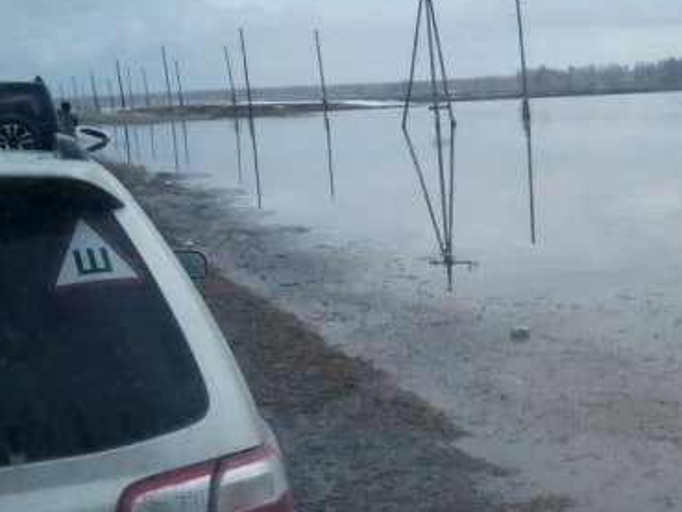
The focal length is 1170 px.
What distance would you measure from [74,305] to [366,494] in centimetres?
406

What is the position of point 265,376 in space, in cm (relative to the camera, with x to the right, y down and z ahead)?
(-60, 96, 933)

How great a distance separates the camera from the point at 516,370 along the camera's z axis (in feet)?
31.5

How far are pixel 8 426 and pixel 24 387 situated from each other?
9 centimetres

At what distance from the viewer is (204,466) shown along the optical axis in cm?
257

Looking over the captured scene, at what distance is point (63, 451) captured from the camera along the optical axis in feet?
8.23

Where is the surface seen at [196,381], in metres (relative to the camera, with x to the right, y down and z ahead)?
(-0.33, 0.28, 2.65)

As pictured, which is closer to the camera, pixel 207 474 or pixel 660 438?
pixel 207 474

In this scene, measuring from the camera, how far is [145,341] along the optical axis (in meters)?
2.66

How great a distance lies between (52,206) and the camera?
274 cm

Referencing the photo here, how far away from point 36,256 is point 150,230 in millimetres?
365

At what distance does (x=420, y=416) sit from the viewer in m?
8.10

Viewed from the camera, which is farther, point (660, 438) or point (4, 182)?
point (660, 438)

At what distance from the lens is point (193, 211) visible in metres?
23.6

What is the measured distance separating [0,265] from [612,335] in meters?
8.63

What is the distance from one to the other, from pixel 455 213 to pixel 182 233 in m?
4.83

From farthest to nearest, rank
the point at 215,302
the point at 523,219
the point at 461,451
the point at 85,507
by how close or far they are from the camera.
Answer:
1. the point at 523,219
2. the point at 215,302
3. the point at 461,451
4. the point at 85,507

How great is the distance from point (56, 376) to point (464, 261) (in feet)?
43.0

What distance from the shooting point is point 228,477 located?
2.60 meters

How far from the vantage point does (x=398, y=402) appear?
853 centimetres

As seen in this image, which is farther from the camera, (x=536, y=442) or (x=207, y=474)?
(x=536, y=442)

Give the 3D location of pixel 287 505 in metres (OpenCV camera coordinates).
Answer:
(-0.13, 0.59, 2.76)

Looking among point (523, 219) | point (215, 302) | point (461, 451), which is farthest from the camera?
point (523, 219)
